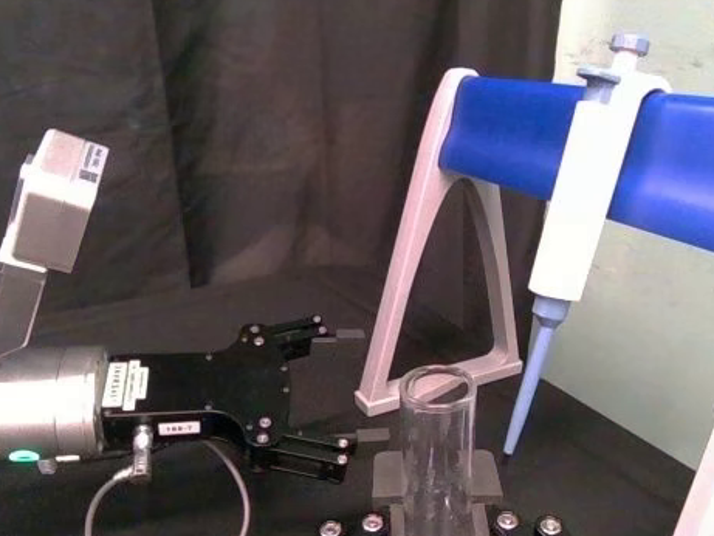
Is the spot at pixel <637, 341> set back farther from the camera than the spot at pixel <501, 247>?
Yes
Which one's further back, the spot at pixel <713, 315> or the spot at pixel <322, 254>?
The spot at pixel <322, 254>
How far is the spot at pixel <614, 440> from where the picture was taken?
46.6 cm
